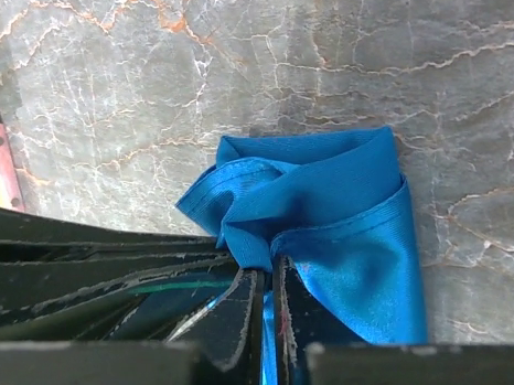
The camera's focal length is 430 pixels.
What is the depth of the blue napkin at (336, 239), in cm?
13.9
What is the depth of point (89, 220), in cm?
27.0
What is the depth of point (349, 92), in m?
0.14
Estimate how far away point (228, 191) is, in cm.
14.6
